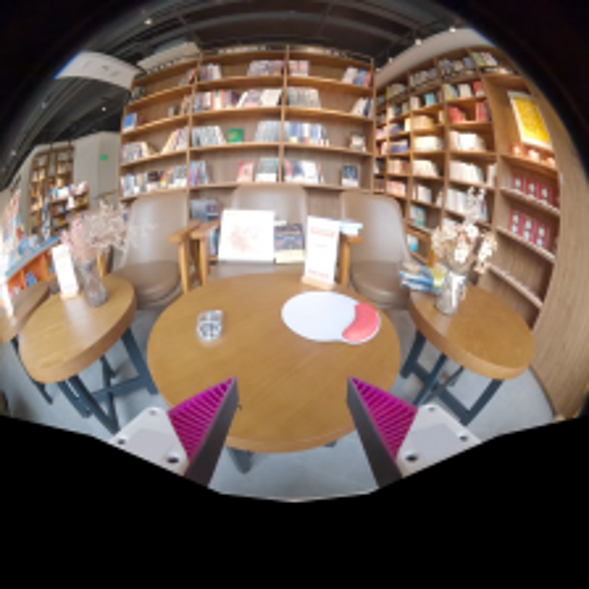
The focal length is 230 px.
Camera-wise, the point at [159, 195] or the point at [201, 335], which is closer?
point at [201, 335]
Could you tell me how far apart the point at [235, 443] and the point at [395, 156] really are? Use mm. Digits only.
4191
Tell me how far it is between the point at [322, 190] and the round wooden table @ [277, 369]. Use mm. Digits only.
2258
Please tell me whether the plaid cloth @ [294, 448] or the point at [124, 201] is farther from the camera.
No plaid cloth in this image
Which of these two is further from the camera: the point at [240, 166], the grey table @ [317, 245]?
Not in view
